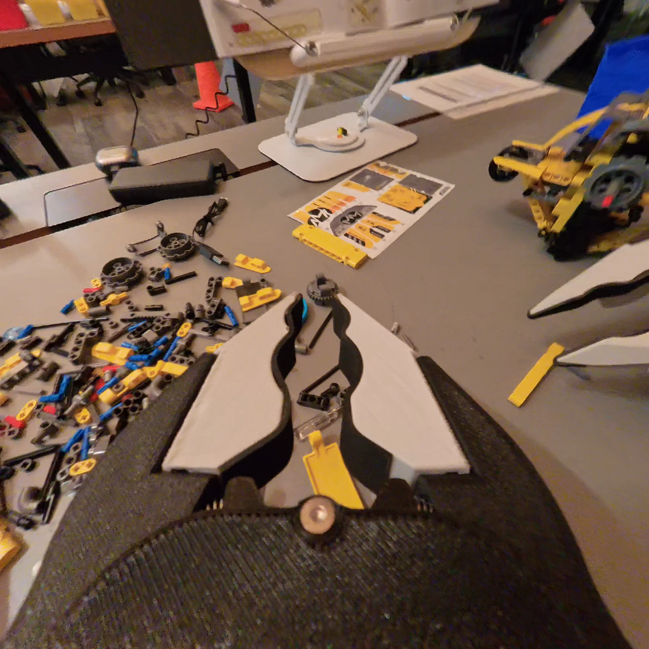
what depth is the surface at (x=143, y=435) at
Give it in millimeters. 69 mm
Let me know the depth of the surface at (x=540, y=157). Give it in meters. 0.283 m
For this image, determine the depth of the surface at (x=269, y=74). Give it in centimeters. 31.2 cm
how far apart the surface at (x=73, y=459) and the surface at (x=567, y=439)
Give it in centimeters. 33.2 cm
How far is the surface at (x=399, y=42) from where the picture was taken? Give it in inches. 13.2 in
